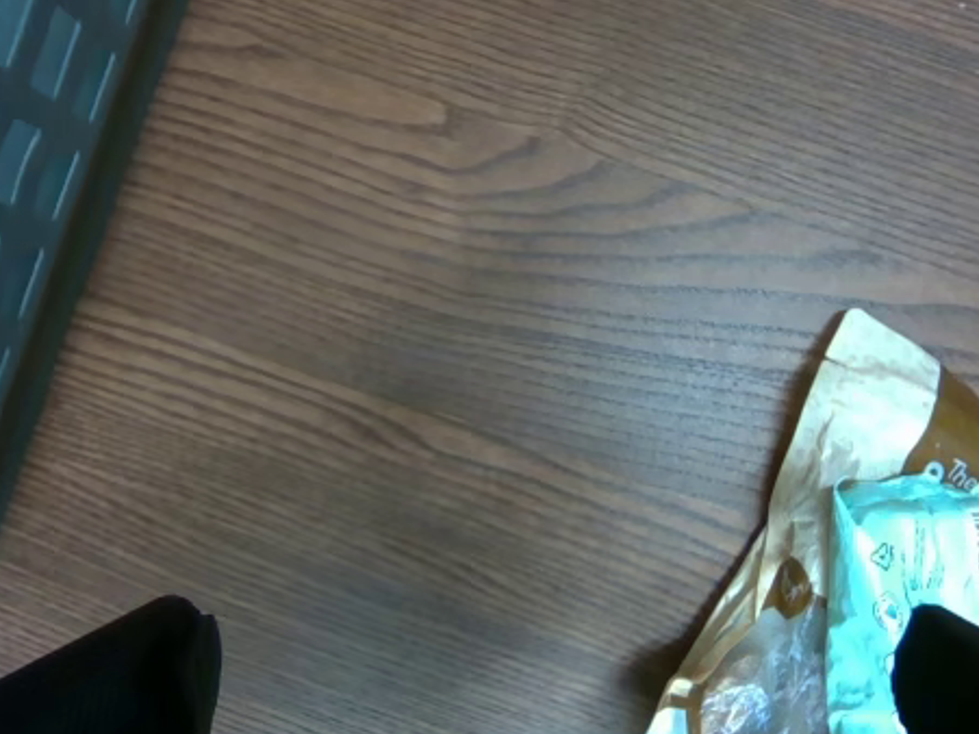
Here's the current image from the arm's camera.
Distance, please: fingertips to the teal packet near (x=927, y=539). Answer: 19.4 cm from the fingertips.
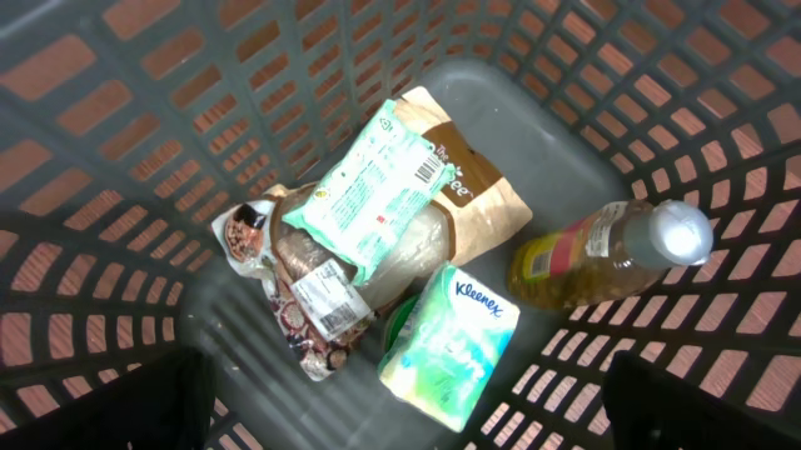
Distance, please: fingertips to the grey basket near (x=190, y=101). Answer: 16.2 cm from the fingertips.
